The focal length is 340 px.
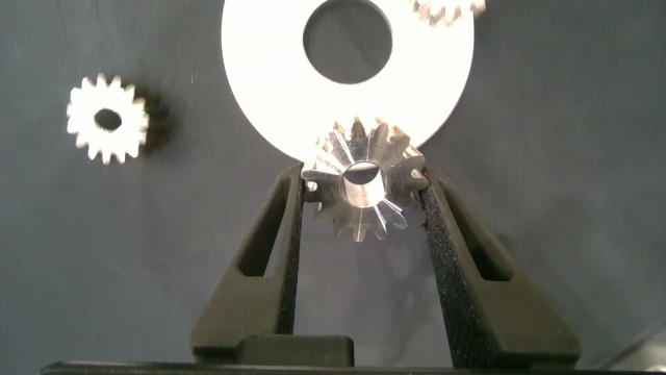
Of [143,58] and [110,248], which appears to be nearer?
[143,58]

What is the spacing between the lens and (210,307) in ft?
0.229

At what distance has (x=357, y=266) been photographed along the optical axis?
0.716ft

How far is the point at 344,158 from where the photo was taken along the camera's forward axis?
0.360ft

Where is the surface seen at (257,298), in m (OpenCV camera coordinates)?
(-0.016, 0.024, 0.071)

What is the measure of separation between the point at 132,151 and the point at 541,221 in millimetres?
245

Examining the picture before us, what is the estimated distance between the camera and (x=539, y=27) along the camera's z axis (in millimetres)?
192

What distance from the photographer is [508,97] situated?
0.199 m

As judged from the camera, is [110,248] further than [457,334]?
Yes

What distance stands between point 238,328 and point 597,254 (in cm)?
24.6

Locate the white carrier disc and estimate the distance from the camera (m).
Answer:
(260, 72), 0.187 m

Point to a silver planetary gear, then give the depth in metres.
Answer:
[363,193], 0.118 metres

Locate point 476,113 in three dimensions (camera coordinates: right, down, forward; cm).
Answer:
(8.5, -4.4, 20.0)

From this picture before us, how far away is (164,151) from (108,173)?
0.037 m

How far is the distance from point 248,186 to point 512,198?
16.5cm

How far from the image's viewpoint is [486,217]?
0.213 metres

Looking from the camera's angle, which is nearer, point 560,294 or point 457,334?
point 457,334

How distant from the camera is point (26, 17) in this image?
18.5 centimetres

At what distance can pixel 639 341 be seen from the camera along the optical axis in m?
0.231
